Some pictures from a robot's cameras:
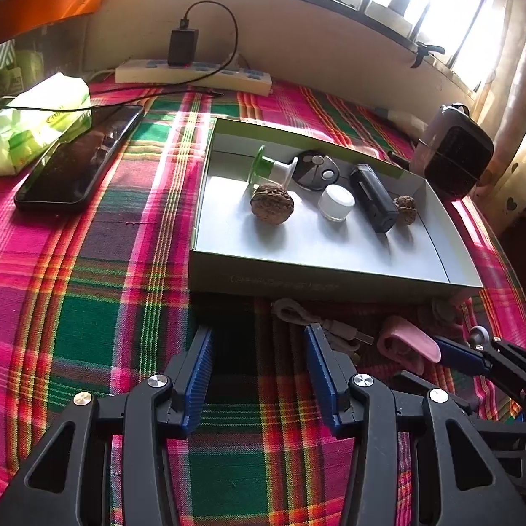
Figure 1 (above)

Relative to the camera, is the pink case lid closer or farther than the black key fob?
Closer.
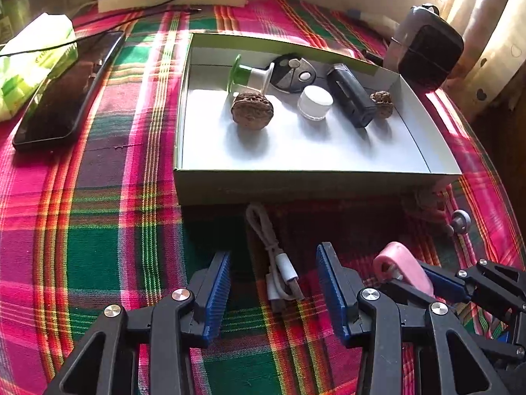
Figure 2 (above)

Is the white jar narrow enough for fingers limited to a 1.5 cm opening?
No.
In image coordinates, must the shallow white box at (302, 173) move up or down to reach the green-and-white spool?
Up.
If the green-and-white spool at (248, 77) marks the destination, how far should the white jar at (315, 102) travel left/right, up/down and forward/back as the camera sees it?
Left by 5.2 cm; up by 1.5 cm; back by 1.2 cm.
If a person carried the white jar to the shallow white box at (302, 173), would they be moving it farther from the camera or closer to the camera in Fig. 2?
Closer.
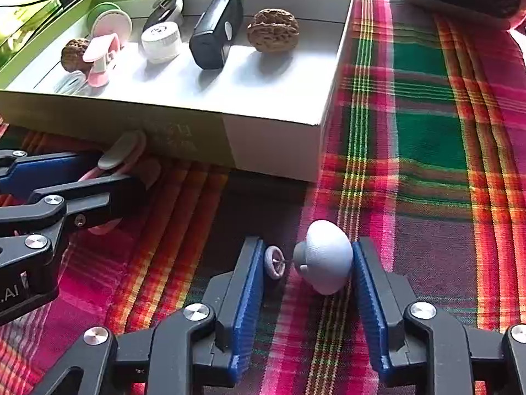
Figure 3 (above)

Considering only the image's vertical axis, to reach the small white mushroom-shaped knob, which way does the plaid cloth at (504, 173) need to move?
Down.
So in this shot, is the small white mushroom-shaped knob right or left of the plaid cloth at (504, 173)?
Left.
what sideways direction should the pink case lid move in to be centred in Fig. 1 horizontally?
Left.
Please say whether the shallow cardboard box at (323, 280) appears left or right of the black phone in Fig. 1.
Right.
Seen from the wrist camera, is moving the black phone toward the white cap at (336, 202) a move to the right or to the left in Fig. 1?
Right.
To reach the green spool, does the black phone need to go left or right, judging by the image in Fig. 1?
Right.
